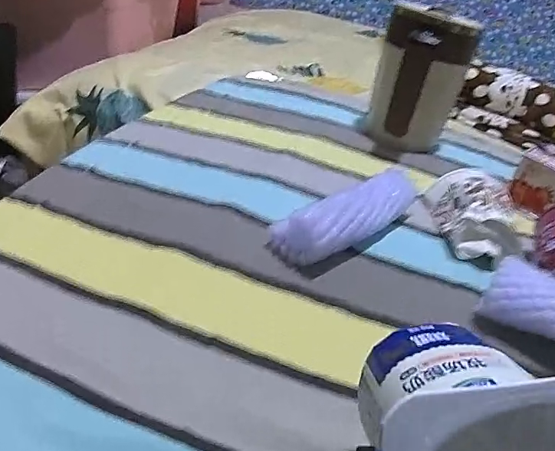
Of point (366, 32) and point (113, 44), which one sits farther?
point (366, 32)

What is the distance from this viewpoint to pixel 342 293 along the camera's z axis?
0.24 metres

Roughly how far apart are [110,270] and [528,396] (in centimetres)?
21.2

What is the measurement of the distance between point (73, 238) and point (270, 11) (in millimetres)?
1344

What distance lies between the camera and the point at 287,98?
0.51 m

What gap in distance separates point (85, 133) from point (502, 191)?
2.068 ft

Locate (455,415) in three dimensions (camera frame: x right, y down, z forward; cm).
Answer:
(3.4, 3.7, 8.2)

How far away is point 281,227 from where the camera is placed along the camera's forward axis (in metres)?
0.26

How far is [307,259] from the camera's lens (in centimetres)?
25.4

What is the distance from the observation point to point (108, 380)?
0.593ft

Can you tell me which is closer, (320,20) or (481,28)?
(481,28)

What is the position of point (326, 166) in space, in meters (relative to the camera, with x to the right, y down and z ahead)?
(0.037, -0.047, 0.374)

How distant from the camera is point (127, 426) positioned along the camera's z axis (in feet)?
0.54

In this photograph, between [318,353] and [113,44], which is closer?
[318,353]

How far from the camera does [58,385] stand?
0.17 metres

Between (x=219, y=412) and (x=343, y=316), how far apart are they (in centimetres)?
8.3

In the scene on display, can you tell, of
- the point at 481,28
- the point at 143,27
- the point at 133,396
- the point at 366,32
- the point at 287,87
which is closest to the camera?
the point at 133,396

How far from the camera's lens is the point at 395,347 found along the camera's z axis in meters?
0.12

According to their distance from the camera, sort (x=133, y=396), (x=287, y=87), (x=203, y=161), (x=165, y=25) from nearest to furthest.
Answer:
1. (x=133, y=396)
2. (x=203, y=161)
3. (x=287, y=87)
4. (x=165, y=25)

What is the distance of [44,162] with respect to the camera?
73.9 centimetres

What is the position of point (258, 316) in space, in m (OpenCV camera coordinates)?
(-0.009, 0.043, 0.224)

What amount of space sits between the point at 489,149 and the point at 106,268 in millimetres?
420

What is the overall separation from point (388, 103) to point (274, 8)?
129.5cm
